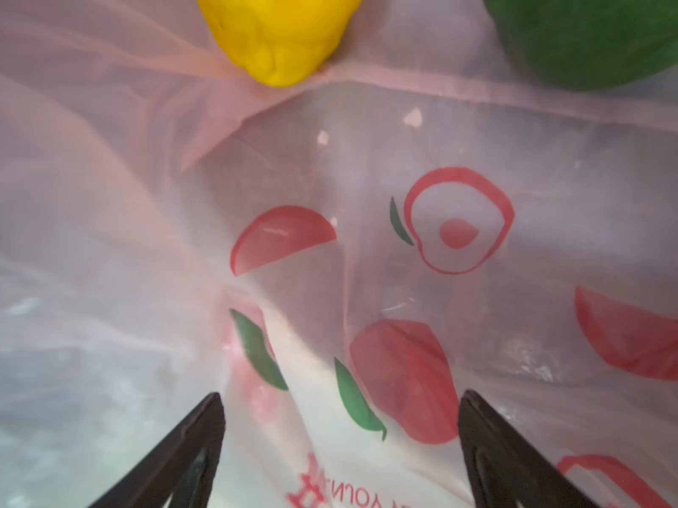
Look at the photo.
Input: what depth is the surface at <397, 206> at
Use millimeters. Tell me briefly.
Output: Looks like 145mm.
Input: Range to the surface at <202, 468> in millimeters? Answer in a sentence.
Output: I'd say 83mm.
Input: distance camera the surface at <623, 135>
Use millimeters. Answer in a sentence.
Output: I'd estimate 116mm.
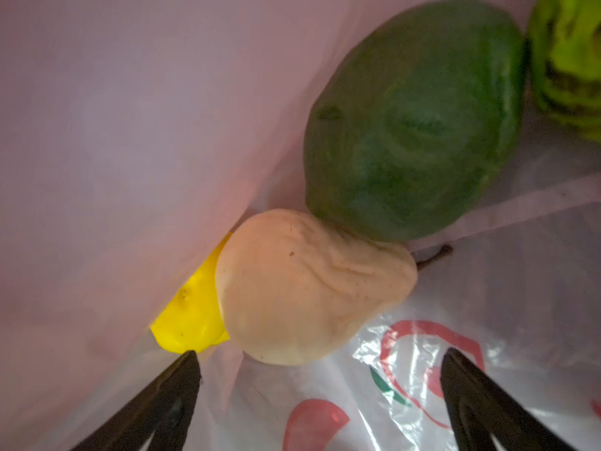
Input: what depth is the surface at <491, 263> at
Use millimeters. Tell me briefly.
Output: Looks like 104mm.
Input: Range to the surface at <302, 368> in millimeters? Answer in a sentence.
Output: I'd say 168mm.
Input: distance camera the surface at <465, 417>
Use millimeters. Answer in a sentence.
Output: I'd estimate 79mm.
